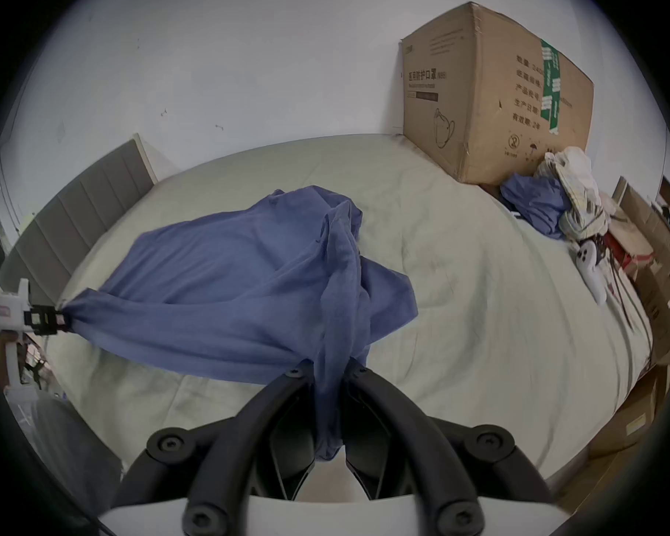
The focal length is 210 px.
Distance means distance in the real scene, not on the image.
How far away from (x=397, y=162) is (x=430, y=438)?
2.094 ft

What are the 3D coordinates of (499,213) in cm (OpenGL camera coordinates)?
(34.8, 11.6, -34.5)

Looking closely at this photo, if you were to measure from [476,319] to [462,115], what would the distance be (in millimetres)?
485

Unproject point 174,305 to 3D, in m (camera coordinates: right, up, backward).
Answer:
(-0.217, -0.050, -0.228)

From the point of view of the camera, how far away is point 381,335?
205 mm

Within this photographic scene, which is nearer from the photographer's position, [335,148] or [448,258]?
[448,258]

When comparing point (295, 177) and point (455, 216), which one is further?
point (295, 177)

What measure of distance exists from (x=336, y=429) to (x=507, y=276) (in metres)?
0.299

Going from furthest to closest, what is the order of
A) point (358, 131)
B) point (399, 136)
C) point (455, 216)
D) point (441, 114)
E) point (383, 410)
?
point (358, 131), point (399, 136), point (441, 114), point (455, 216), point (383, 410)

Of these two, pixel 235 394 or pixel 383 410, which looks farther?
pixel 235 394

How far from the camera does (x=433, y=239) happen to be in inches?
11.83

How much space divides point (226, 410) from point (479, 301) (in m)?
0.312

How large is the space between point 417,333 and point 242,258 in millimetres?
248

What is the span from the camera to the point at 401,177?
0.465m

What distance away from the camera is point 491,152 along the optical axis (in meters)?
0.380

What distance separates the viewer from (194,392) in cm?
17.1

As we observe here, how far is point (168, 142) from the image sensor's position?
820 mm

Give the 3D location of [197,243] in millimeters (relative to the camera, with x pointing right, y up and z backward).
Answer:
(-245, 44, -320)

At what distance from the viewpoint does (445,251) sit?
281mm

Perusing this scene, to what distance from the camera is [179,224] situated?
0.375 m

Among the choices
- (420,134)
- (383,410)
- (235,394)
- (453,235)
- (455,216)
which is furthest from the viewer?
(420,134)

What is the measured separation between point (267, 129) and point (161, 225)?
2.340 ft

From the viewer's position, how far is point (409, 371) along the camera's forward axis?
0.179m
